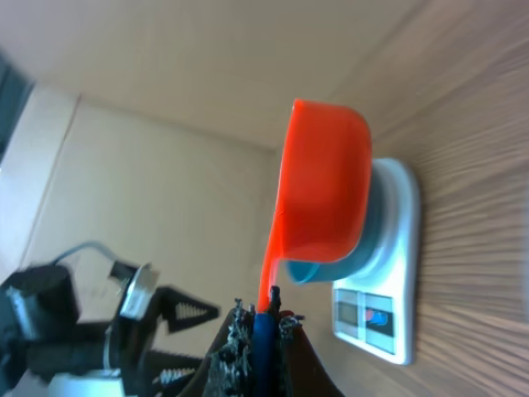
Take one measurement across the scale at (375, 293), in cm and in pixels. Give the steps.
True size ≈ 20.9 cm
Edges: (371, 353), (380, 159)
Size in the image = √((380 − 371)² + (353 − 159)²) = 194 px
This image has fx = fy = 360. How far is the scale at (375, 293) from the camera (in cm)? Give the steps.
Depth = focal length × true size ÷ size in the image = 360 × 20.9 ÷ 194 = 38.8 cm
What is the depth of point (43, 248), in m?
1.042
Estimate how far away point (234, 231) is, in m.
1.193
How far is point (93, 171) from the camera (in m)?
1.084
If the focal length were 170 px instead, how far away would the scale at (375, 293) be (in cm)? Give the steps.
Depth = focal length × true size ÷ size in the image = 170 × 20.9 ÷ 194 = 18.3 cm
